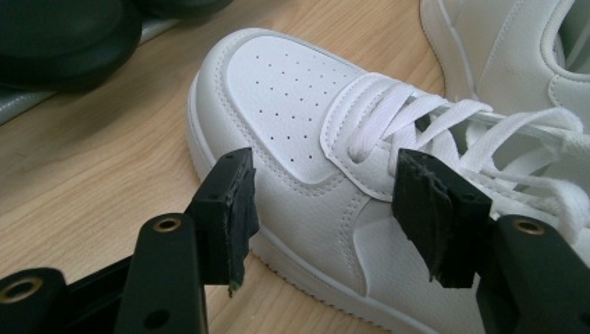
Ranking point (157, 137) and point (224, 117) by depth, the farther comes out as point (157, 137).
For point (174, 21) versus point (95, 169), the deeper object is point (174, 21).
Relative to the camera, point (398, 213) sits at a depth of 9.3 centimeters.
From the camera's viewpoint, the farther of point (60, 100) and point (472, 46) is point (472, 46).
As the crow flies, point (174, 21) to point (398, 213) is 20.1 centimeters.
